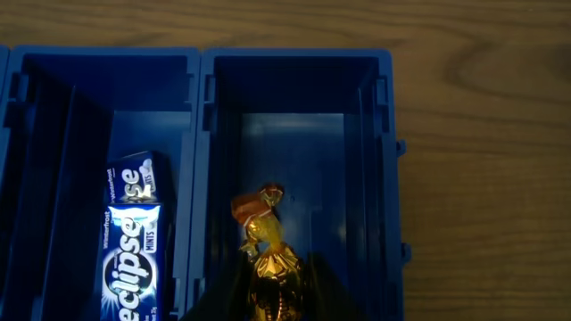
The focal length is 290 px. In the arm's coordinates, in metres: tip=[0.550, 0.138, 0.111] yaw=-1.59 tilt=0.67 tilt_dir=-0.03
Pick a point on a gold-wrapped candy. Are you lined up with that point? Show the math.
Gold-wrapped candy: at (267, 259)
Where the gripper would land, going straight down: (284, 252)
Gap right in the picture ≈ -0.006 m
Gap up in the picture ≈ 0.000 m
Picture right, in the arm's axes = (cos(yaw), sin(yaw)) = (cos(-1.59), sin(-1.59)) = (-0.019, -1.000)
Picture up, in the arm's axes = (-sin(yaw), cos(yaw)) = (1.000, -0.019)
Move = gap right × picture right + gap up × picture up = -0.006 × (-0.019, -1.000) + 0.000 × (1.000, -0.019) = (0.000, 0.006) m
Target = tip + move = (0.550, 0.138) + (0.000, 0.006) = (0.550, 0.144) m
Distance to move = √(0.000² + 0.006²) = 0.006 m
Lined up (within 0.02 m)? 0.006 < 0.02, so yes
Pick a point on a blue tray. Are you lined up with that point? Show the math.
Blue tray: at (201, 134)
Where the gripper would land, going straight down: (284, 252)
Gap right in the picture ≈ -0.043 m
Gap up in the picture ≈ 0.051 m
Picture right, in the arm's axes = (cos(yaw), sin(yaw)) = (cos(-1.59), sin(-1.59)) = (-0.019, -1.000)
Picture up, in the arm's axes = (-sin(yaw), cos(yaw)) = (1.000, -0.019)
Move = gap right × picture right + gap up × picture up = -0.043 × (-0.019, -1.000) + 0.051 × (1.000, -0.019) = (0.052, 0.042) m
Target = tip + move = (0.550, 0.138) + (0.052, 0.042) = (0.602, 0.180) m
Distance to move = √(0.052² + 0.042²) = 0.067 m
Lined up (within 0.02 m)? 0.067 ≥ 0.02, so no
